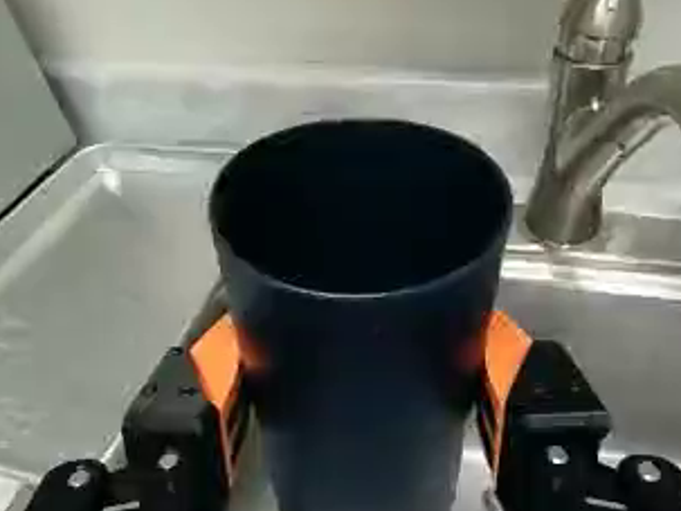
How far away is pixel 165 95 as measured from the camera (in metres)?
0.539

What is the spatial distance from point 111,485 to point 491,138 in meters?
0.424

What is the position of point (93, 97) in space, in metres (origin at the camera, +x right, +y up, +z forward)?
(-0.260, 0.166, 0.565)

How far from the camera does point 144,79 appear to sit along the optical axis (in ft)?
1.758

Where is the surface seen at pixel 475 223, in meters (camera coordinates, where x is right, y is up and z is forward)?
(0.035, 0.008, 0.139)

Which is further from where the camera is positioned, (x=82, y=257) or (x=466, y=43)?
(x=82, y=257)

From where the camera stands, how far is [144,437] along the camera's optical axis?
0.408ft

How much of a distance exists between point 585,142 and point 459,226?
0.217 metres

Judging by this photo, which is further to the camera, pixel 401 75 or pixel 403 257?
pixel 401 75

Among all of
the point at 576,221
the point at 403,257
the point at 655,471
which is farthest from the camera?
the point at 576,221

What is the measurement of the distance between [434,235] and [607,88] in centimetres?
23.7

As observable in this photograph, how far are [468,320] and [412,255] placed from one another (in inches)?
2.05

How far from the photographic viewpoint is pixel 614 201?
0.449 metres

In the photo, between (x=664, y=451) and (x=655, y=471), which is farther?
(x=664, y=451)

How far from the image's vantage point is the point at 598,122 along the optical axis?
0.975ft

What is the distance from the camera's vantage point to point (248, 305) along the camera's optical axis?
0.111 metres

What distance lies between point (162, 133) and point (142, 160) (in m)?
0.035

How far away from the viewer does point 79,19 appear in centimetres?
53.4

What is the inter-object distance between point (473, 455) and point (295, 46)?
0.430 m

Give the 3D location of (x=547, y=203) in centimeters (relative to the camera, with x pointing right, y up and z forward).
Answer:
(15.3, 3.8, 39.3)

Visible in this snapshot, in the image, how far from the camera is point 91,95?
564 millimetres

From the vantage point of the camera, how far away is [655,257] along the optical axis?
39.7cm

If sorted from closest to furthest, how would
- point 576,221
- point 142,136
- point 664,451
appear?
point 576,221, point 664,451, point 142,136
